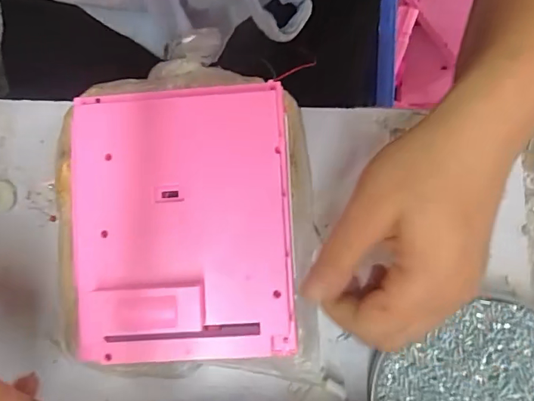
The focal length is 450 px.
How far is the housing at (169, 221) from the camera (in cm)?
25.8
